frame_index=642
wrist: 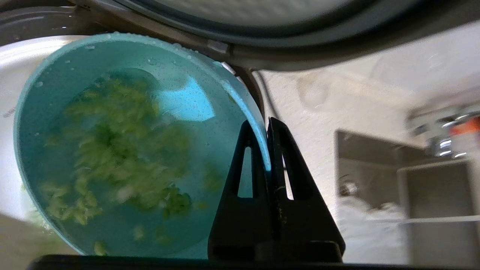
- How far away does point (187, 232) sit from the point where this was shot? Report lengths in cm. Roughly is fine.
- Approximately 14cm.
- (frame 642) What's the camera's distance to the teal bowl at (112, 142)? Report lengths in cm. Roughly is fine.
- Approximately 15cm.
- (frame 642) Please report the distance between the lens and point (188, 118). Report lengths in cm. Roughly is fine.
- Approximately 15cm.
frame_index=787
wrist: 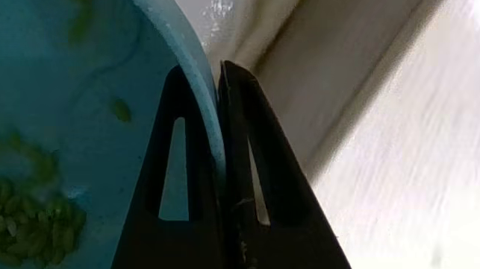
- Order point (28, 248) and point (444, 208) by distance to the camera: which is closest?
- Point (28, 248).
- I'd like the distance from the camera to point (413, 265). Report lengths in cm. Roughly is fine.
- Approximately 31cm.
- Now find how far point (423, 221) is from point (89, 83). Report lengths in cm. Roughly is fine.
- Approximately 22cm.
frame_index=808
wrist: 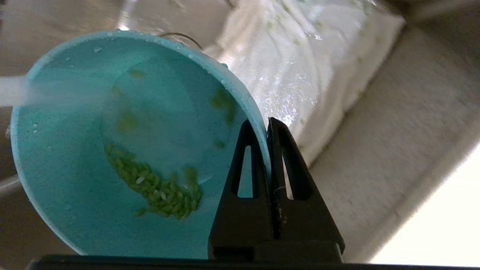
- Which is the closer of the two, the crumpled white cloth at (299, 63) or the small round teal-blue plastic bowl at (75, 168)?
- The small round teal-blue plastic bowl.
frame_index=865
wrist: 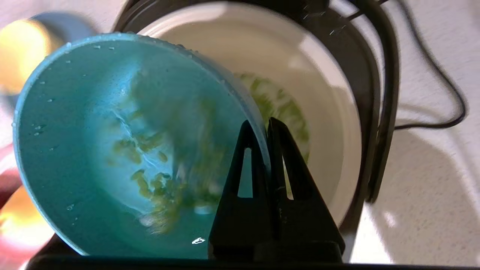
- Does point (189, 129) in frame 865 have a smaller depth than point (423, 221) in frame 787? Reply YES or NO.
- YES.
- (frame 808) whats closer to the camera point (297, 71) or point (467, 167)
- Point (467, 167).
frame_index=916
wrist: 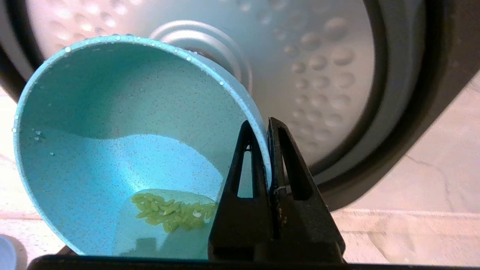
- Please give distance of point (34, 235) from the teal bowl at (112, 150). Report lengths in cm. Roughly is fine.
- Approximately 39cm.
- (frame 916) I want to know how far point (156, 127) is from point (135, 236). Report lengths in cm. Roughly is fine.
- Approximately 6cm.
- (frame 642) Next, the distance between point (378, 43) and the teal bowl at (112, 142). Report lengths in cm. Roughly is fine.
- Approximately 18cm.
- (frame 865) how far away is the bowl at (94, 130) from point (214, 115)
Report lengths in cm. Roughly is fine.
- Approximately 7cm.
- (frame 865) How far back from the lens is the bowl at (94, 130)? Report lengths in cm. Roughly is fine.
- Approximately 13cm.
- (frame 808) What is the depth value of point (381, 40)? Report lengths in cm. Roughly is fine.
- Approximately 35cm.
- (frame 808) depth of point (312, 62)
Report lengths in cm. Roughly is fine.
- Approximately 37cm.
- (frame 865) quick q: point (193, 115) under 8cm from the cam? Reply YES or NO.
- NO.
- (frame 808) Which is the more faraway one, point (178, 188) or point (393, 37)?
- Point (393, 37).
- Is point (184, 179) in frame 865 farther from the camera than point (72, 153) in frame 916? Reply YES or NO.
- YES.
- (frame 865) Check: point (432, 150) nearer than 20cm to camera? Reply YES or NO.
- NO.
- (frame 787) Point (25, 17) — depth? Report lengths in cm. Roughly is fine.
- Approximately 13cm.
